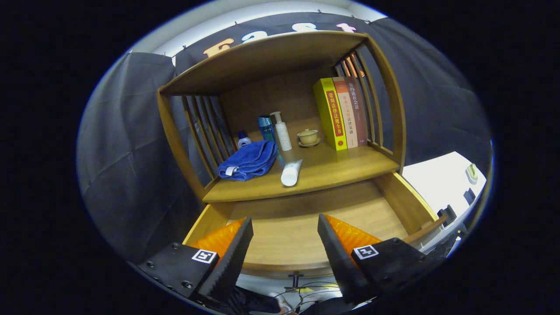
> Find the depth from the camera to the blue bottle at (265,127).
Estimated at 22.3 inches.
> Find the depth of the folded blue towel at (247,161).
Estimated at 17.4 inches.
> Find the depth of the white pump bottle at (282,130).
Estimated at 23.2 inches.
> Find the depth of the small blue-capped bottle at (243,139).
Estimated at 24.8 inches.
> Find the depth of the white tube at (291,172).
Estimated at 14.0 inches.
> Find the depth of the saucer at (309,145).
Estimated at 22.8 inches.
